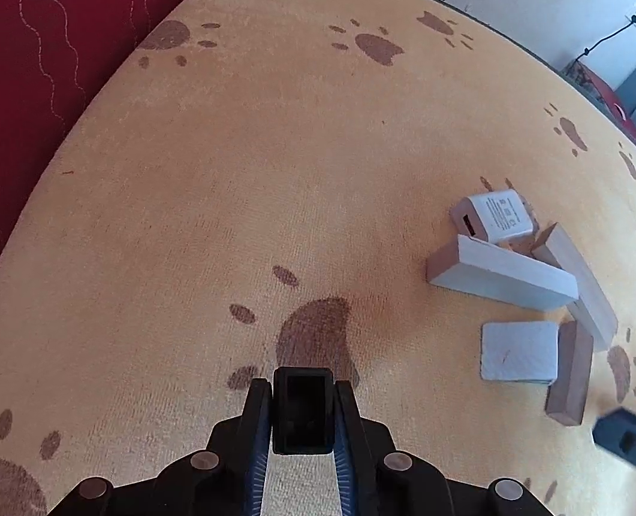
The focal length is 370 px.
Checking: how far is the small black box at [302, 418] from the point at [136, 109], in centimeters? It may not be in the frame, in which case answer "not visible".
18.3 centimeters
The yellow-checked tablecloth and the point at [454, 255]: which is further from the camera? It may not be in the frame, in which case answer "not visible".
not visible
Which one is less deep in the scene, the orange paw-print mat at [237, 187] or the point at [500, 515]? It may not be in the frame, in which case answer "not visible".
The point at [500, 515]
